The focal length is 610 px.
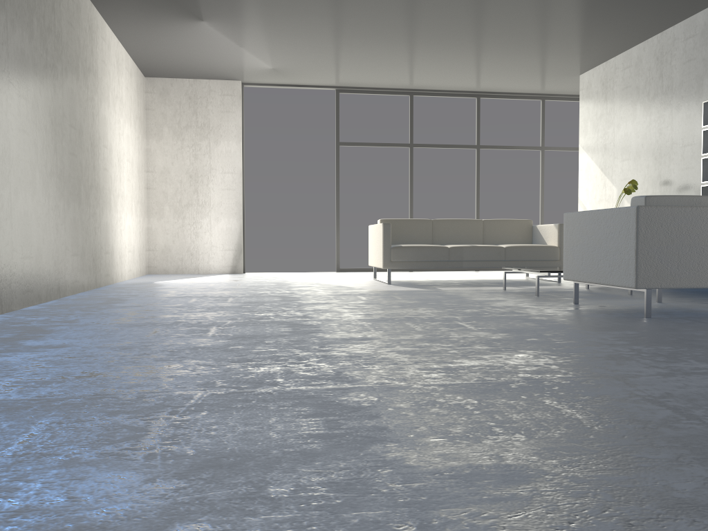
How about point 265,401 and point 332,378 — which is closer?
point 265,401

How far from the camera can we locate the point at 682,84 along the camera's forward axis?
5823mm

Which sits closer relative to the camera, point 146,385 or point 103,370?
point 146,385

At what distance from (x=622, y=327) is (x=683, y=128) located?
3813mm

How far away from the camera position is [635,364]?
2.01 metres

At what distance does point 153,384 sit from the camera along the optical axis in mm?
1744

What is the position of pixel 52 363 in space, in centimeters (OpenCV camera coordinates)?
(-101, 33, 205)

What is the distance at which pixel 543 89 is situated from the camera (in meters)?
8.41

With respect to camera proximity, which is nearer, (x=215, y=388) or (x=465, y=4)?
(x=215, y=388)

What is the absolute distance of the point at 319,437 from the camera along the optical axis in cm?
126

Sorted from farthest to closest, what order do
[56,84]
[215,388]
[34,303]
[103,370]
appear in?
[56,84], [34,303], [103,370], [215,388]

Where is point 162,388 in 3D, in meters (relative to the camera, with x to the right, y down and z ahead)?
(-0.53, 0.34, 1.69)

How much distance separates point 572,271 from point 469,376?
2.30 meters

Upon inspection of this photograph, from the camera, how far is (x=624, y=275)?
3318mm

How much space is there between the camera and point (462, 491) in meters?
0.99

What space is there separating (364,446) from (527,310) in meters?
2.60

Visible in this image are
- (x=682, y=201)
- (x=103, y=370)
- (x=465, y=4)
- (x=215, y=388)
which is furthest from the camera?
(x=465, y=4)

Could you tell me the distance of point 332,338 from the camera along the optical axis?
2.57m

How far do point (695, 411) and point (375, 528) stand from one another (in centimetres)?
98

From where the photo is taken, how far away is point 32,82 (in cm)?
396

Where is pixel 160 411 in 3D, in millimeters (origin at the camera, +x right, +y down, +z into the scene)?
(-463, 347, 1464)

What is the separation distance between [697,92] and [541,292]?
2.52 meters

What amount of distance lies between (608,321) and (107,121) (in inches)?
192
